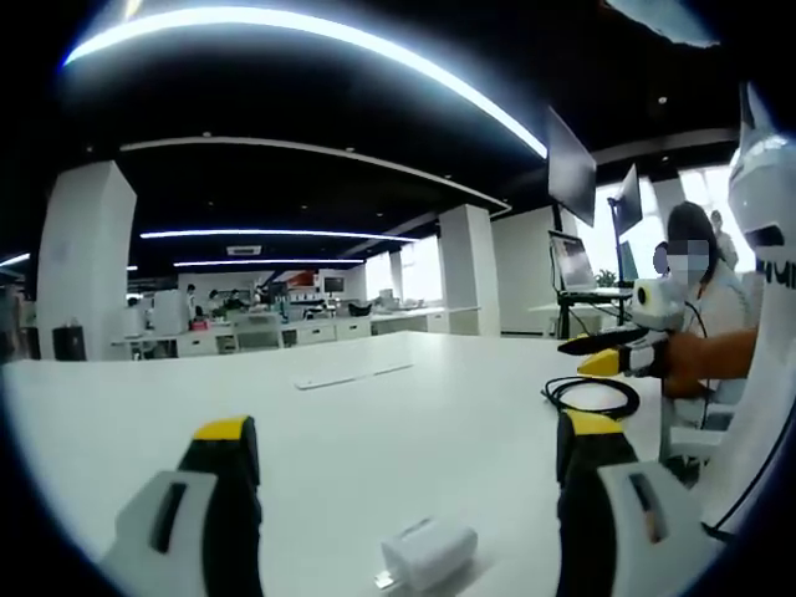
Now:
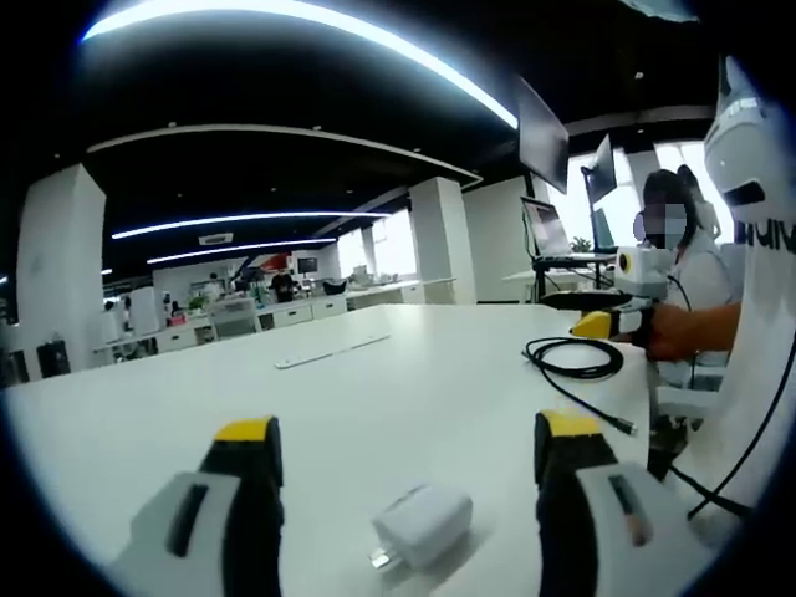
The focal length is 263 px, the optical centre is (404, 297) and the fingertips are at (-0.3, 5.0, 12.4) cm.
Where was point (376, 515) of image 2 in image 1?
[385, 539]
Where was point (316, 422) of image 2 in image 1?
[331, 445]
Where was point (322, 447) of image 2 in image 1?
[335, 471]
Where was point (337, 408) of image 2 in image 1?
[354, 434]
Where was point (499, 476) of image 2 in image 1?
[506, 512]
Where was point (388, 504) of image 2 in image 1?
[397, 532]
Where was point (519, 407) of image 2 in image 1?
[534, 446]
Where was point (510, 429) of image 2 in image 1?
[523, 468]
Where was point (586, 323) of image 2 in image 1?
[599, 361]
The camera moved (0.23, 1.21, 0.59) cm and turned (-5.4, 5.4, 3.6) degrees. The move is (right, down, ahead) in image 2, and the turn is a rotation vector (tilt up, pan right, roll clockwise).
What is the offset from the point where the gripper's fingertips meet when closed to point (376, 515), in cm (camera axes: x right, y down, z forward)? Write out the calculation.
In image 1: (385, 539)
Lens distortion: too large to triangulate
Estimated depth: about 13.3 cm
Right of the camera: about -1.9 cm
Down from the camera: about 14.9 cm
Offset = (right, down, depth) - fingertips = (-1.9, 14.9, 13.3) - (-0.3, 5.0, 12.4) = (-1.6, 9.9, 0.9) cm
Between the fingers? no
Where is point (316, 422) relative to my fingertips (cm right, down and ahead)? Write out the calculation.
In image 1: (331, 445)
Lens distortion: too large to triangulate
Estimated depth: about 27.5 cm
Right of the camera: about -10.4 cm
Down from the camera: about 14.8 cm
Offset = (right, down, depth) - fingertips = (-10.4, 14.8, 27.5) - (-0.3, 5.0, 12.4) = (-10.1, 9.8, 15.1) cm
Between the fingers? no
